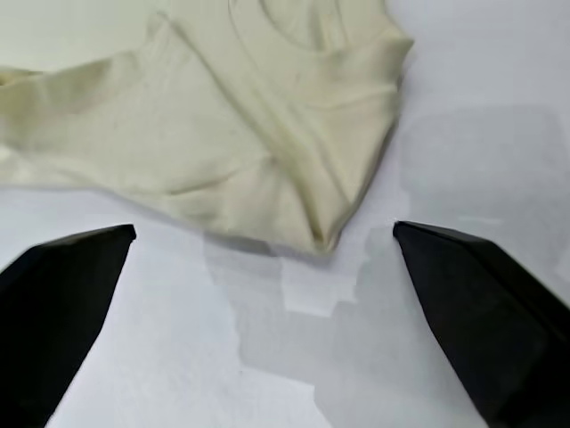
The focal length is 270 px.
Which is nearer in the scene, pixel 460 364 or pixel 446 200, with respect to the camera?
pixel 460 364

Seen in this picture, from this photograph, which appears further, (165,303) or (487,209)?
(165,303)

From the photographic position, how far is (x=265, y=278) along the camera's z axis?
0.429 feet

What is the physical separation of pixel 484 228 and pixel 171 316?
5.61 inches

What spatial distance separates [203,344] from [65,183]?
5.94 inches

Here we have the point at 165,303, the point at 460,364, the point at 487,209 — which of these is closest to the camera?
the point at 460,364

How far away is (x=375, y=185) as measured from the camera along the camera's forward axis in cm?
10.8

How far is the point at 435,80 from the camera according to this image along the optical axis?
115mm

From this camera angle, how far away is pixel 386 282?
0.106 meters

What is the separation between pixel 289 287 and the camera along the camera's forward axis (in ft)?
0.387

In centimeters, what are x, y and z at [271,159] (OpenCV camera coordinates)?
(-0.5, -2.6, 10.3)

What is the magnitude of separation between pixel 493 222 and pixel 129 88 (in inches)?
8.13

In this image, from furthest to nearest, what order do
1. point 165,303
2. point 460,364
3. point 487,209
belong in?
point 165,303, point 487,209, point 460,364

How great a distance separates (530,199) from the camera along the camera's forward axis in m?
0.095

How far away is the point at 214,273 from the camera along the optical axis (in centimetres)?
13.6

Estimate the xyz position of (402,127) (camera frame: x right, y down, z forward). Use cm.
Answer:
(5.0, -4.2, 11.5)

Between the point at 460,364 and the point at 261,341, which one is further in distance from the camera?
the point at 261,341

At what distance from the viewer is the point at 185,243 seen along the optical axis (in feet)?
0.469

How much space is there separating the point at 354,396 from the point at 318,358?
1.8 cm

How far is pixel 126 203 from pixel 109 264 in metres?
0.080

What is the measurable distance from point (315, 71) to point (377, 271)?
0.274 ft

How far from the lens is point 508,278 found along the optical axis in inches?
2.17

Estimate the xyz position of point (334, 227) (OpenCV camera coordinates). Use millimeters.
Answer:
(19, 1, 103)
